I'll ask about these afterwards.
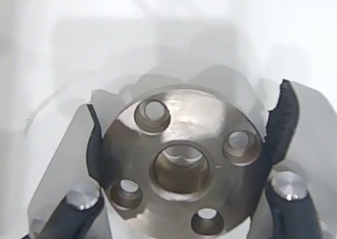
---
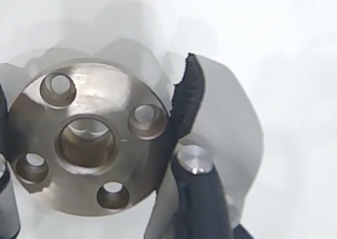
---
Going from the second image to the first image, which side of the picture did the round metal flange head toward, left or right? Right
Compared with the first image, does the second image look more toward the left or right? Right
